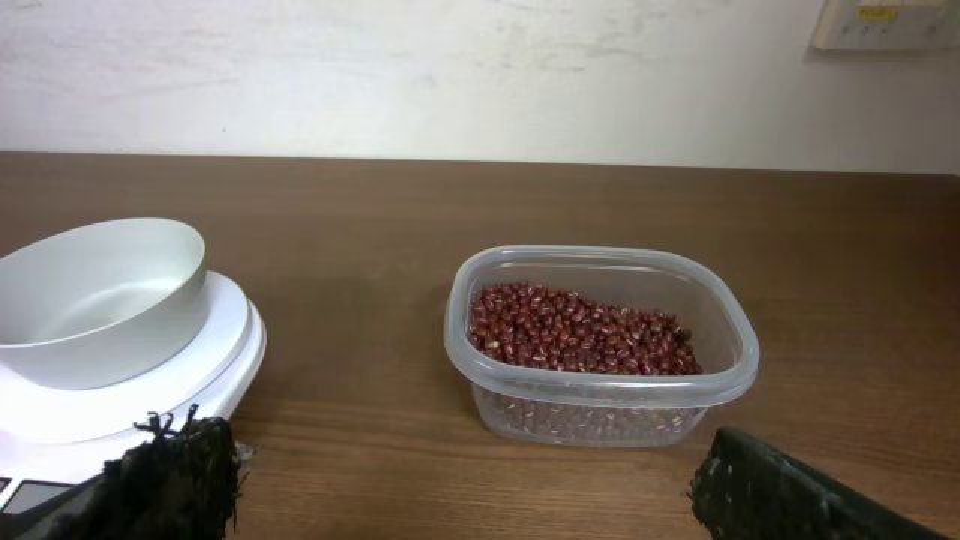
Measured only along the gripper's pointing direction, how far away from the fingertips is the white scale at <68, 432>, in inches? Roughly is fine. 5 inches
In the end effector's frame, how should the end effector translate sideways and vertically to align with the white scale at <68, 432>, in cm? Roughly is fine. left 21 centimeters / down 11 centimeters
